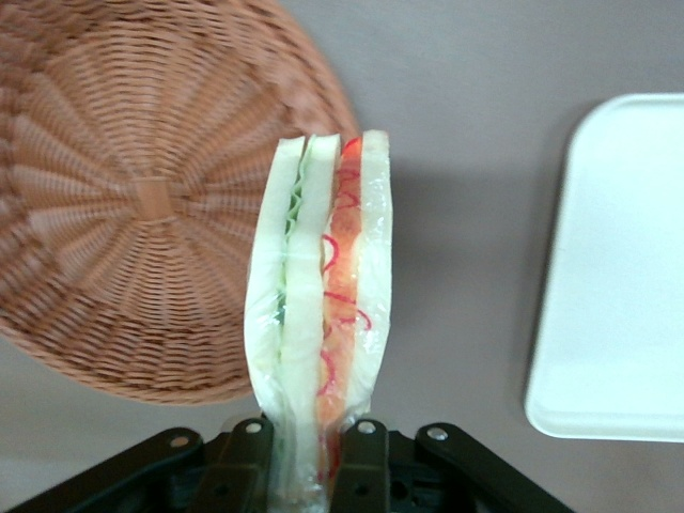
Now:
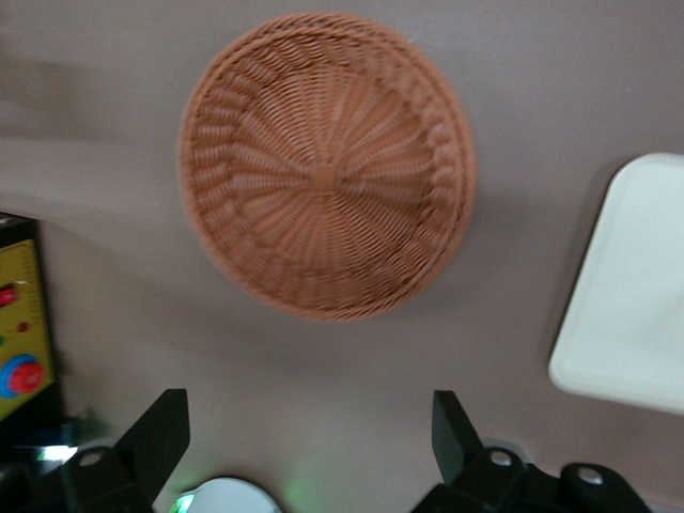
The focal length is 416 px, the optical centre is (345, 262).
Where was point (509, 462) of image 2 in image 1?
on the gripper
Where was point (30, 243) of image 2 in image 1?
out of view
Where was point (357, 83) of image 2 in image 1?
[170, 45]
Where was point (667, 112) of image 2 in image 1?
[634, 28]
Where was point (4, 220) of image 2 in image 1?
out of view
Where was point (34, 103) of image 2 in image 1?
out of view
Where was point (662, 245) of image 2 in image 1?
[651, 223]
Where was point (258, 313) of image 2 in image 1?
[120, 397]
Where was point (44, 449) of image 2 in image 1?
out of view
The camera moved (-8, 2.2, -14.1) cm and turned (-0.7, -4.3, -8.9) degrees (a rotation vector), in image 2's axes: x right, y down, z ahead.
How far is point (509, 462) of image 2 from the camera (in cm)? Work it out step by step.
In image 1: it moves with the camera, so can't triangulate
Depth by eye ≈ 10.1 cm
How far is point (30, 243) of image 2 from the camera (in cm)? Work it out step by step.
In image 1: out of view, so can't triangulate
Depth by eye ≈ 53.5 cm
